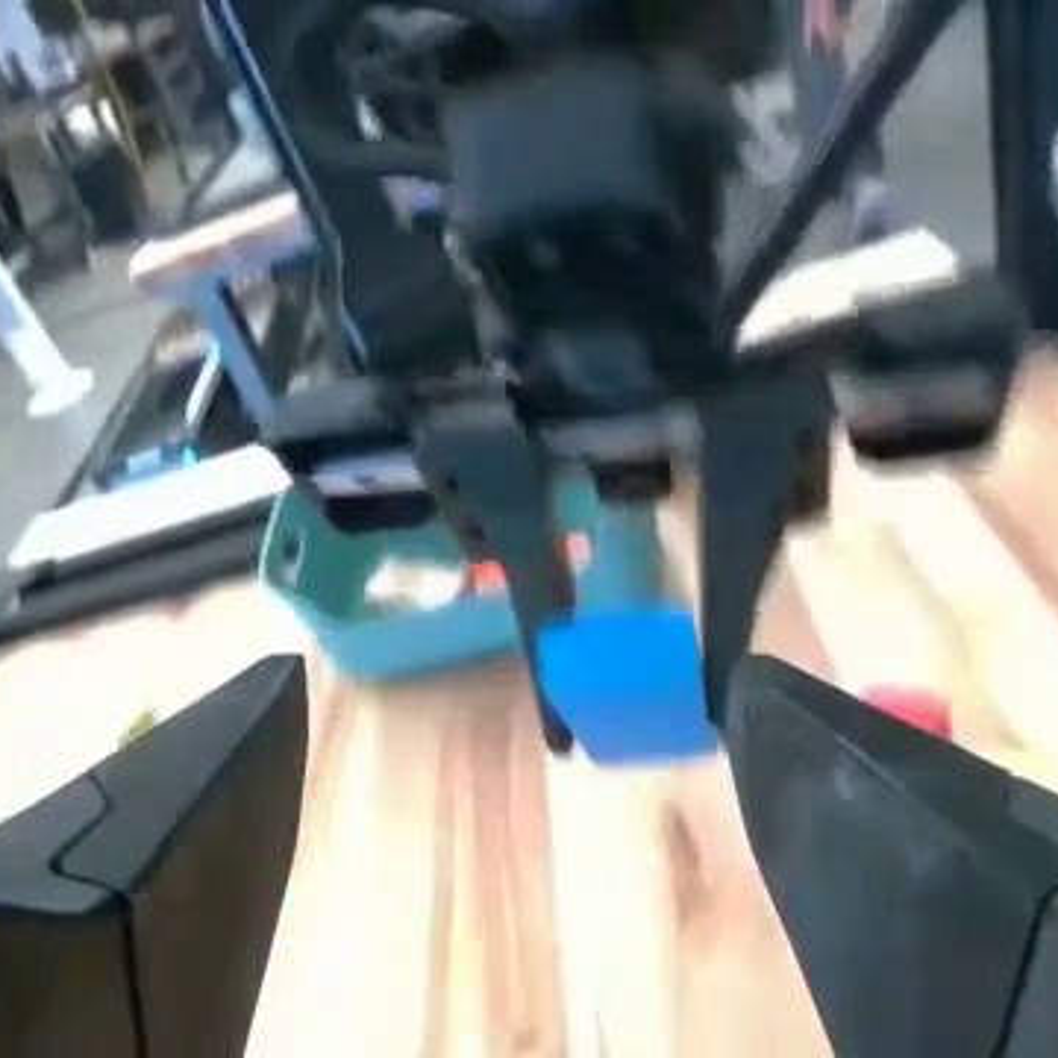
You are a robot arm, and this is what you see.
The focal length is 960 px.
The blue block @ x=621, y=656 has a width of 3.0 cm.
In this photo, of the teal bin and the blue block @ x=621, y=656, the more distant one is the teal bin.
